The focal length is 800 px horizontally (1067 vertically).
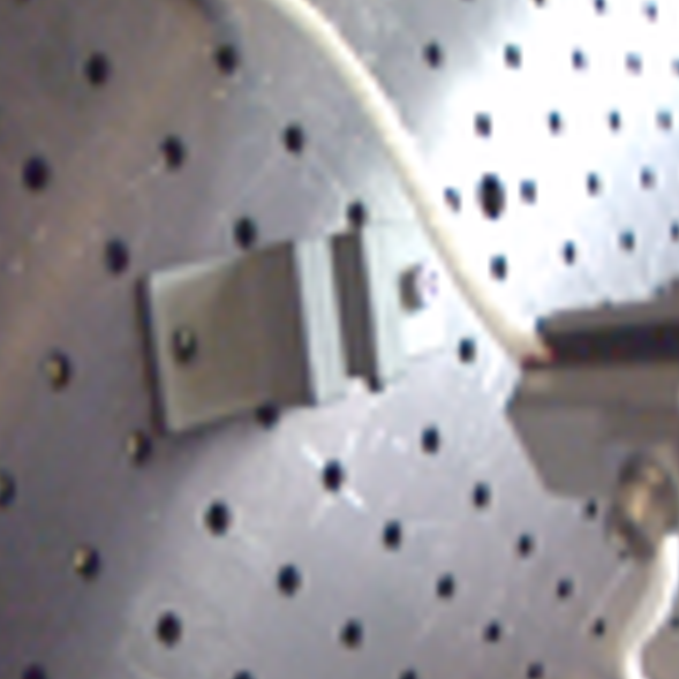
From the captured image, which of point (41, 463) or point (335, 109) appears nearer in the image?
point (41, 463)

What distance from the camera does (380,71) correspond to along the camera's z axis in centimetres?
22.4

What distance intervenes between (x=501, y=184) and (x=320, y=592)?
0.371 ft

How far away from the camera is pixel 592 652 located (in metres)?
0.27

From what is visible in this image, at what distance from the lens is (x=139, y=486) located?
0.606 ft

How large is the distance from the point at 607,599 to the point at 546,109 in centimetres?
13.6

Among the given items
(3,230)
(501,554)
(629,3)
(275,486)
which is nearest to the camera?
(3,230)

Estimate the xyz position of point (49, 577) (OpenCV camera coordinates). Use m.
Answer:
(-0.067, 0.041, 0.172)

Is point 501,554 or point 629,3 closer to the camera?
point 501,554

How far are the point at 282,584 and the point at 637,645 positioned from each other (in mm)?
154

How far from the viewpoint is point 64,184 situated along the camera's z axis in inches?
6.91

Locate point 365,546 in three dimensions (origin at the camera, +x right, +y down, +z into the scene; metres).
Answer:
(0.007, 0.044, 0.219)

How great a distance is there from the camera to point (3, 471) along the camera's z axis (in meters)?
0.17

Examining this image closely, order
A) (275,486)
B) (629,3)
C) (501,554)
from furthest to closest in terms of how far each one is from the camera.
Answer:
(629,3), (501,554), (275,486)

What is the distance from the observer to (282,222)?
0.21 m

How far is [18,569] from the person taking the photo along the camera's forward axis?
16.8 cm

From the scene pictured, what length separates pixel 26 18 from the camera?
170 mm

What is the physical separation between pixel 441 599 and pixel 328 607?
0.132 feet

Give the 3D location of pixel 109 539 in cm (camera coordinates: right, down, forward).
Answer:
(-5.5, 3.5, 18.0)

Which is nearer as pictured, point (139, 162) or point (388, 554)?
point (139, 162)

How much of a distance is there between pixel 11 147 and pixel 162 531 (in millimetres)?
77

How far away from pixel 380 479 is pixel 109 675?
0.282 feet

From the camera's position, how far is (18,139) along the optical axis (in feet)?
0.56
